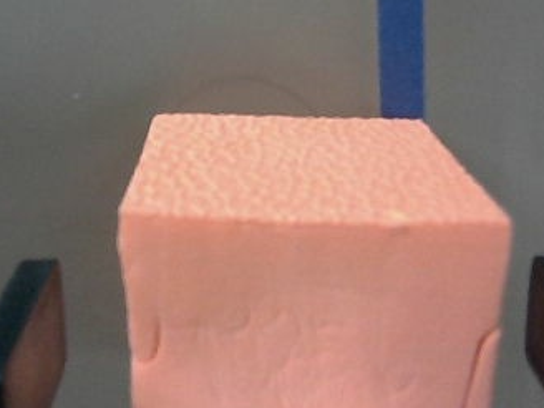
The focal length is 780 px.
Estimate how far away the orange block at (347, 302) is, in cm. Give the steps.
Physical size: about 5.5 cm
Endpoints: (128, 302), (500, 302)
Apparent size = 500 - 128 = 372 px
Distance from the camera = focal length * physical size / apparent size = 780 * 5.5 / 372 = 11.5 cm
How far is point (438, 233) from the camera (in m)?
0.113
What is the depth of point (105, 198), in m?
0.176
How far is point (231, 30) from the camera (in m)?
0.168
